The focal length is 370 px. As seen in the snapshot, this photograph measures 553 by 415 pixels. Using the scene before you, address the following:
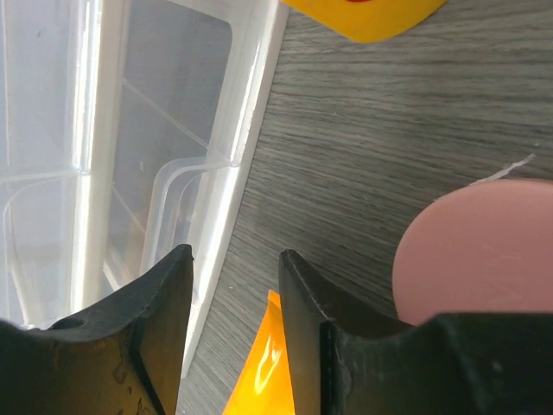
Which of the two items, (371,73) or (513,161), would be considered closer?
(513,161)

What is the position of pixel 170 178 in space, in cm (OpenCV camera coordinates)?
(-6.1, -1.7, 20.9)

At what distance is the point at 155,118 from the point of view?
0.20m

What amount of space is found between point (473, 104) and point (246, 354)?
0.15 metres

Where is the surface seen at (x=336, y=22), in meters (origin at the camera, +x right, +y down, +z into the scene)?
(0.015, -0.048, 0.098)

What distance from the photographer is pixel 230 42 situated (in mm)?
166

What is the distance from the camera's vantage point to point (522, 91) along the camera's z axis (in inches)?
3.77

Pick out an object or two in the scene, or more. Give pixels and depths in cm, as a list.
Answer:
- orange tube [260, 372]: 15.9 cm
- pink compact [502, 251]: 8.7 cm

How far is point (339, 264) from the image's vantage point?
140mm

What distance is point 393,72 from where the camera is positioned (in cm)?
11.9

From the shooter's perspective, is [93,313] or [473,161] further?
[473,161]

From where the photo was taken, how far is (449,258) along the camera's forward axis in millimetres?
95

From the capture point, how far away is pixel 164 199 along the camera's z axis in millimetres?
212

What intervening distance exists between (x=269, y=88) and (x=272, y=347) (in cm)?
10.9

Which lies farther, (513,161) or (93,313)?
(513,161)

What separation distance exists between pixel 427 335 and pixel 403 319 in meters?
0.07

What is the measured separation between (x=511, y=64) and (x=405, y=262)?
0.181 feet

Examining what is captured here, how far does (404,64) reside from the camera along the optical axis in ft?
0.38
